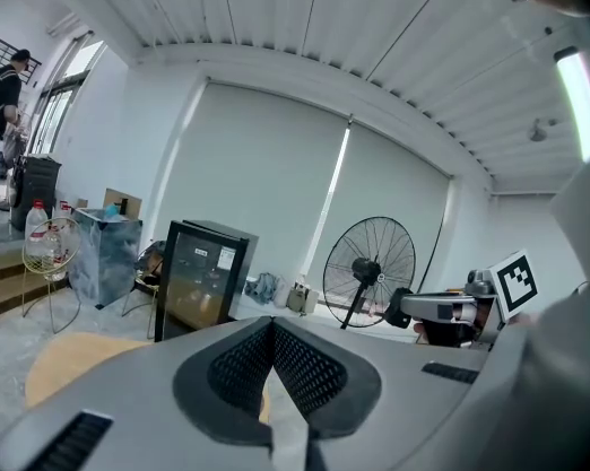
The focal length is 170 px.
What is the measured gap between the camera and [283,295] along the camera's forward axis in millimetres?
1629

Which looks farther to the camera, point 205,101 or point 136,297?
point 205,101

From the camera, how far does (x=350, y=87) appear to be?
1.406m

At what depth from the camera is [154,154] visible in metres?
1.288

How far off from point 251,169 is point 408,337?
2.882 m

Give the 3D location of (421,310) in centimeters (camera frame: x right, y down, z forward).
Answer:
(16.8, 9.8, 19.3)

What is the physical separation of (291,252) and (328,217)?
546 mm

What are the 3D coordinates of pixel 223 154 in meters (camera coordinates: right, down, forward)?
(-0.734, -0.856, 1.578)

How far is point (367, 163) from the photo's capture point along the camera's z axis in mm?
1813

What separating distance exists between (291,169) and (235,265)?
1.265m

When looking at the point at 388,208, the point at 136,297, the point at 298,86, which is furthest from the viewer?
the point at 388,208

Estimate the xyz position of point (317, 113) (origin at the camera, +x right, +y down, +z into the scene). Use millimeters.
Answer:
(273, -1354, 1666)

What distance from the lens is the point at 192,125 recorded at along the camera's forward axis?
4.874 feet

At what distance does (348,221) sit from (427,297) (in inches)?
68.31

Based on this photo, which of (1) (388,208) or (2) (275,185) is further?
(1) (388,208)

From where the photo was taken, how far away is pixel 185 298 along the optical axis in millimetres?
762

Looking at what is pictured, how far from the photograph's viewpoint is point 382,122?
1676 mm

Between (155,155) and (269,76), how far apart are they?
4.756 ft

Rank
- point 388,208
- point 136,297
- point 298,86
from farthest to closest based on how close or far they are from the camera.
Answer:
point 388,208 > point 298,86 > point 136,297

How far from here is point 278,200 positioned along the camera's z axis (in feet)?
5.647

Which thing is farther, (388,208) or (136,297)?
(388,208)

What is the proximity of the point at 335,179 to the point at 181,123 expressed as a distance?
177.7cm

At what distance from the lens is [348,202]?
1832 mm
